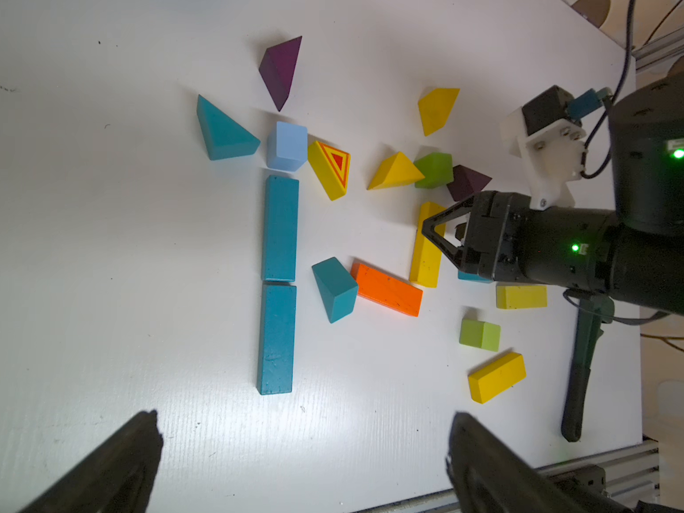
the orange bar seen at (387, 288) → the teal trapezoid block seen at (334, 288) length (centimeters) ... 6.9
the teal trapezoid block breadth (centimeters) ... 3.6
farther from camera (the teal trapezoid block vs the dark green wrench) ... dark green wrench
